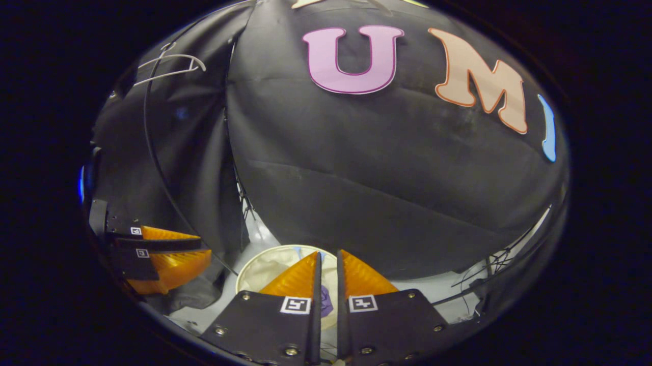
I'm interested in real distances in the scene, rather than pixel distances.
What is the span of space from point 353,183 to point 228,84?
2.135 ft

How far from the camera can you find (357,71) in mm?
309

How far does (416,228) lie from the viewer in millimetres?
452

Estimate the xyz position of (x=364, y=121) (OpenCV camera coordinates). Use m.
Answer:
(0.095, -0.190, 0.373)

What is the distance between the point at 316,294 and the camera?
0.07 metres

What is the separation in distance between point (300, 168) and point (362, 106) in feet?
0.94

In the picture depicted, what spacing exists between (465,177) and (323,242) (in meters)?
0.59

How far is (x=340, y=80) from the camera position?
1.107 ft

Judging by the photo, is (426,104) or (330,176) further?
(330,176)

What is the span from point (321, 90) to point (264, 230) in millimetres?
890

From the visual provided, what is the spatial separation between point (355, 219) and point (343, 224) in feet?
0.19

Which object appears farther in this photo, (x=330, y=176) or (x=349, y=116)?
(x=330, y=176)

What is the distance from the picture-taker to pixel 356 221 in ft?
1.74

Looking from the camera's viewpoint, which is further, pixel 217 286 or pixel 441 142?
pixel 217 286

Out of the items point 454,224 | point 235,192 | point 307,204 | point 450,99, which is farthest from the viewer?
point 235,192

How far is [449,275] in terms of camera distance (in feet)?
1.86

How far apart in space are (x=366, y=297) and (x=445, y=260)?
0.66m

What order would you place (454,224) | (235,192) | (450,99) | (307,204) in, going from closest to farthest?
(450,99) < (454,224) < (307,204) < (235,192)

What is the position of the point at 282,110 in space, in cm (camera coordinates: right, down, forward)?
(-13.7, -26.7, 43.5)

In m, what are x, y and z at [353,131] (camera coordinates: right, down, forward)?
(0.068, -0.164, 0.400)

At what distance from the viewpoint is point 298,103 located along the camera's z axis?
0.41m

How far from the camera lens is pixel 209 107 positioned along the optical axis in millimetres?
418

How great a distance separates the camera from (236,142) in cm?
56.1
